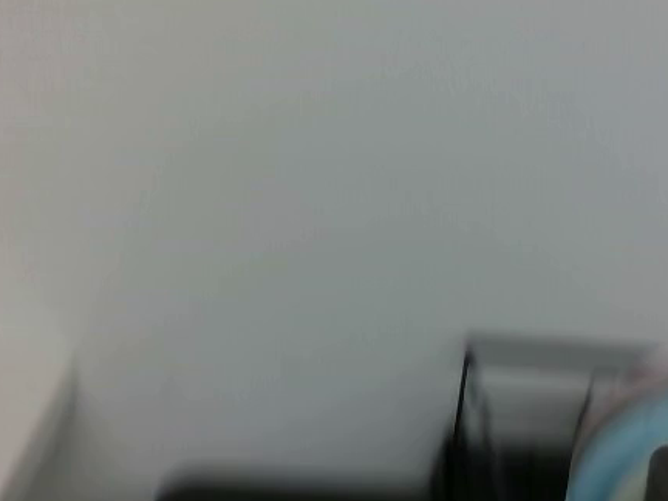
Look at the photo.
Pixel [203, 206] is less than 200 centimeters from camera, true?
Yes.

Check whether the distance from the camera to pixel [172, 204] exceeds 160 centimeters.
No.

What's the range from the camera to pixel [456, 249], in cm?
Roughly 65.8 centimeters from the viewpoint.

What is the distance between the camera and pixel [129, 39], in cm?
Depth: 59.7 centimeters.

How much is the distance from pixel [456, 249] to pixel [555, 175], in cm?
~8.5 centimeters

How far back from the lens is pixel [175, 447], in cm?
That's 72.9 centimeters.

